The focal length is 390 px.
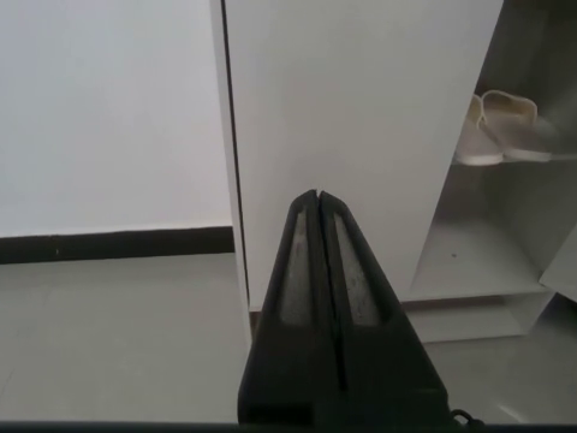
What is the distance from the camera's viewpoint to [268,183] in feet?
1.569

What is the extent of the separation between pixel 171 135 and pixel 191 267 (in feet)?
1.011

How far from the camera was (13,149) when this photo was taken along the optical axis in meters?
0.744

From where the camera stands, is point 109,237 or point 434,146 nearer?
point 434,146

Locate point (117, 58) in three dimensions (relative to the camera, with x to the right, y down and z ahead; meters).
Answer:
(-0.286, -0.264, 0.662)

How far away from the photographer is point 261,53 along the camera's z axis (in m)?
0.381

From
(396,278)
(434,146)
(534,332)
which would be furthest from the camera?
(534,332)

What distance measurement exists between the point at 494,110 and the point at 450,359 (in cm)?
47.1

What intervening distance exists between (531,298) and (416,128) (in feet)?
1.676

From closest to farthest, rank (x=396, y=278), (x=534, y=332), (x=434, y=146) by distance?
(x=434, y=146) < (x=396, y=278) < (x=534, y=332)

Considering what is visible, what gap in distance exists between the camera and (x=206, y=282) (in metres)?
0.875

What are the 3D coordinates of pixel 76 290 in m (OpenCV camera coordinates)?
(-0.463, 0.161, 0.857)

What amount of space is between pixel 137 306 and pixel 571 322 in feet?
3.036

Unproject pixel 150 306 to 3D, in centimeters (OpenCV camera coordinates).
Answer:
(-29.1, 18.9, 83.2)

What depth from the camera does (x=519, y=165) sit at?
0.772 meters

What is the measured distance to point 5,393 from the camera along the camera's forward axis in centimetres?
70.4

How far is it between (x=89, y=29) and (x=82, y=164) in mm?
259

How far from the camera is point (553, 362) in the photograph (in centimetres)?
77.6

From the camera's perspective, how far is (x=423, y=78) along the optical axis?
42.2 cm

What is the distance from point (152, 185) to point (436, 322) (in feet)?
2.130

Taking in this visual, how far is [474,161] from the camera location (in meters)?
0.549

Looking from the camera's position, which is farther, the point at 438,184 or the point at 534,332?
the point at 534,332

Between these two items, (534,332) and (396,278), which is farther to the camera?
(534,332)
